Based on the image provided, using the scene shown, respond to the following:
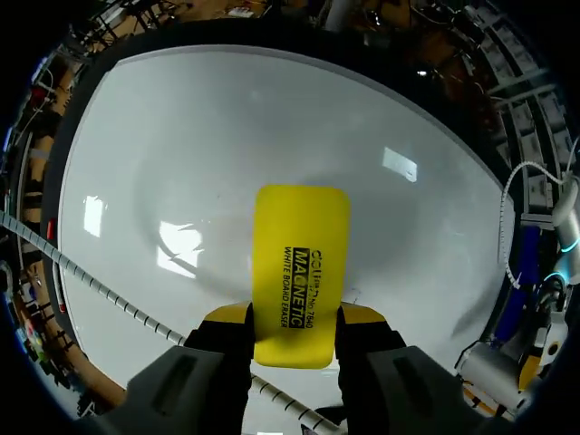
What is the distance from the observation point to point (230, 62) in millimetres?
145

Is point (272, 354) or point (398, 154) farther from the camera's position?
point (398, 154)

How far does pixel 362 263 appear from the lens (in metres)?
0.170

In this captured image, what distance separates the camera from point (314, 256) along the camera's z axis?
88mm

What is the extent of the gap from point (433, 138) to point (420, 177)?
0.211ft

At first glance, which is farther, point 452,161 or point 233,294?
point 452,161

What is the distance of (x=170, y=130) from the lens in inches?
5.67

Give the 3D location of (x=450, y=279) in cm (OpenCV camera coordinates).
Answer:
(21.3, 7.9, 18.8)

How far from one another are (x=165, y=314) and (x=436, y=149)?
36.2cm

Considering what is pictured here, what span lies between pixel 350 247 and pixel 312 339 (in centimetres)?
9.9

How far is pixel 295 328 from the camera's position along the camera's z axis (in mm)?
86

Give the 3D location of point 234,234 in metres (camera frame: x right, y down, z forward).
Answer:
(-0.051, 0.011, 0.156)

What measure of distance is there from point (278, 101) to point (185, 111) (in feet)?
0.311

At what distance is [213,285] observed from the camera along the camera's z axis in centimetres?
15.6

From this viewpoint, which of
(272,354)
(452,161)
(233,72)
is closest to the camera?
(272,354)

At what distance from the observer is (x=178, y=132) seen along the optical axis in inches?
5.73

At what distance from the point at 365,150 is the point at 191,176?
162mm

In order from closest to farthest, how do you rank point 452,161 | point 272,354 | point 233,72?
point 272,354 < point 233,72 < point 452,161

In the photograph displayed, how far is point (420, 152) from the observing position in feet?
0.563

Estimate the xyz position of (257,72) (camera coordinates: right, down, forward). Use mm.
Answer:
(-38, -153, 149)

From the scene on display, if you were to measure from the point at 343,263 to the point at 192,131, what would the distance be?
16.9 centimetres

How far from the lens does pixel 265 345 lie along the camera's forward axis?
0.086m
